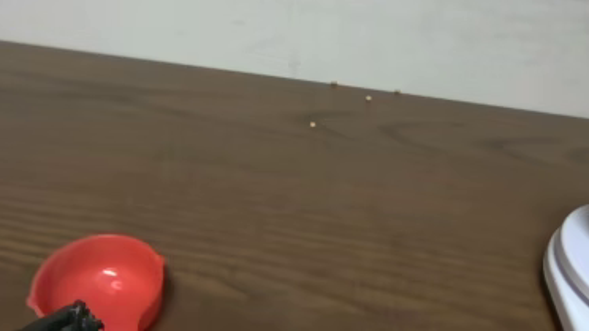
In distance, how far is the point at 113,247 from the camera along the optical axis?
310mm

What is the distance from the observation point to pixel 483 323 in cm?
30.9

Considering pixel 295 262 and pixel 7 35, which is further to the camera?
pixel 7 35

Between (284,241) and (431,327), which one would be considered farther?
(284,241)

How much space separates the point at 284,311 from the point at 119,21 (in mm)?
435

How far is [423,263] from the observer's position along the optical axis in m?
0.354

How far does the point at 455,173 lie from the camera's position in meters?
0.458

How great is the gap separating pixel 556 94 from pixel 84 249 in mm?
525

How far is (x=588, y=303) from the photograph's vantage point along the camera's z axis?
11.47 inches

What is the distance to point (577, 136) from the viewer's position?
540 millimetres

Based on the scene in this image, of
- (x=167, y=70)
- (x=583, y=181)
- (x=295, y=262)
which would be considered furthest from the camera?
(x=167, y=70)

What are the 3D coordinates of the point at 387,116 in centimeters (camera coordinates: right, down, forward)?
(10.1, -5.3, 54.7)

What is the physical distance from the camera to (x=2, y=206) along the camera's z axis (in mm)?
382

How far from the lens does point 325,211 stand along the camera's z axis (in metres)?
0.398

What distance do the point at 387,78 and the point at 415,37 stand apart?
5.8cm

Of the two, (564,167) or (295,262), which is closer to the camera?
(295,262)

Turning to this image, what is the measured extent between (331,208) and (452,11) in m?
0.285

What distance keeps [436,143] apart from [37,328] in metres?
0.457

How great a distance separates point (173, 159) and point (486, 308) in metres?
0.276

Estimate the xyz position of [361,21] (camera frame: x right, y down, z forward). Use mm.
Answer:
(76, -160, 566)

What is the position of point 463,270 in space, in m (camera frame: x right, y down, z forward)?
(0.118, 0.073, 0.349)

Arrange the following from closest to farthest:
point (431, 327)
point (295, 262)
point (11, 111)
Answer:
1. point (431, 327)
2. point (295, 262)
3. point (11, 111)

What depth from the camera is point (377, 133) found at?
0.511 metres
